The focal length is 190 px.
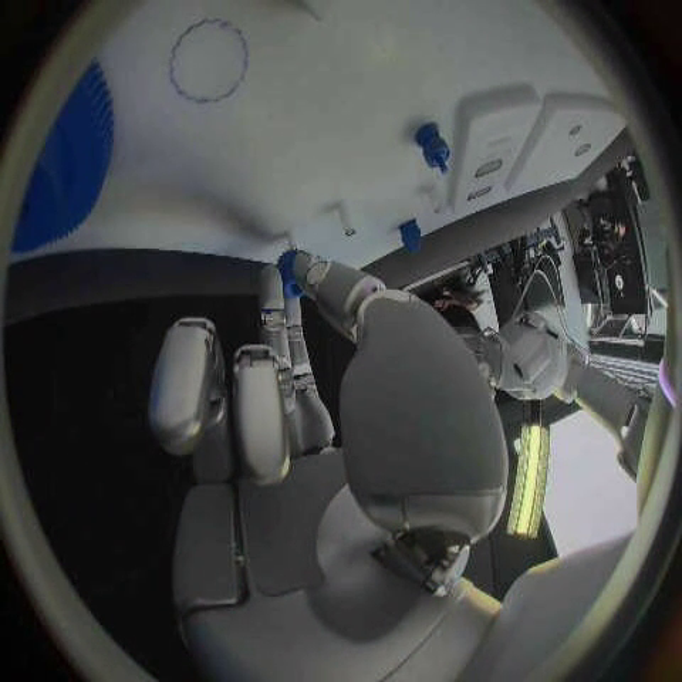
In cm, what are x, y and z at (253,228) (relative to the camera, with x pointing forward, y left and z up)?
(11.1, 5.4, 5.9)

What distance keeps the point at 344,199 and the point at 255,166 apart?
66 millimetres

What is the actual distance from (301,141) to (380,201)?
83 millimetres

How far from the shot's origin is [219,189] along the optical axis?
0.072 metres

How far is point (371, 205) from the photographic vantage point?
0.134 m

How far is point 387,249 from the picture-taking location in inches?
9.38

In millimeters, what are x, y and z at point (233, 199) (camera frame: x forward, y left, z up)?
(82, 54, 60)

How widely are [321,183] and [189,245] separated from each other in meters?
0.088

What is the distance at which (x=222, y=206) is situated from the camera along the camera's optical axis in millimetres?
83

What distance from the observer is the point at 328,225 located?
0.472ft

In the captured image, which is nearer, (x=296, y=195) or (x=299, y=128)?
(x=299, y=128)

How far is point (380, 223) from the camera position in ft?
0.547

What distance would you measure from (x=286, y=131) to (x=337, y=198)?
0.060 metres

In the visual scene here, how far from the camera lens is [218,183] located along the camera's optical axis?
2.70 inches

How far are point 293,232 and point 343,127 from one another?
0.260 feet

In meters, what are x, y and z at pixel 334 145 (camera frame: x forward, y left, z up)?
(0.075, 0.001, 0.076)

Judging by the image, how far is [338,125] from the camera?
65mm

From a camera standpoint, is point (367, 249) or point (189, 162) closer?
point (189, 162)

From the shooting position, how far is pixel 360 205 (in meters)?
0.130

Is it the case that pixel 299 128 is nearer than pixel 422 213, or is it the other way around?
pixel 299 128

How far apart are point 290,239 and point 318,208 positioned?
3.6 cm

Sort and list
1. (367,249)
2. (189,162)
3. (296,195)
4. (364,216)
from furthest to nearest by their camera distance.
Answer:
1. (367,249)
2. (364,216)
3. (296,195)
4. (189,162)

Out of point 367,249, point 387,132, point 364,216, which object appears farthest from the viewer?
point 367,249
